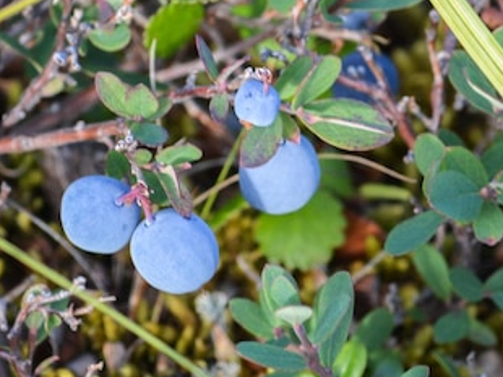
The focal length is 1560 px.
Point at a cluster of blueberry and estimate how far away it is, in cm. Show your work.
Location: (146, 238)
Opposite edges: (64, 195), (214, 272)
Span in pixels = √((214 - 64)² + (272 - 195)²) = 169 px
Actual span ≈ 1.5 cm
Distance = focal length × actual span / span in pixels = 1560 × 1.5 / 169 = 13.8 cm
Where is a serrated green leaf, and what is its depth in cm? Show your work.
Location: (302, 233)
Opposite edges: (260, 247), (344, 218)
Span in pixels = √((344 - 260)² + (247 - 218)²) = 89 px
Actual span ≈ 1.0 cm
Distance = focal length × actual span / span in pixels = 1560 × 1.0 / 89 = 17.5 cm
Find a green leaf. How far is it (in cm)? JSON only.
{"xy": [346, 124], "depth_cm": 15.1}
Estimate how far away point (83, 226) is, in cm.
14.3
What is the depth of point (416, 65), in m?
0.21
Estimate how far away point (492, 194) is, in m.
0.16
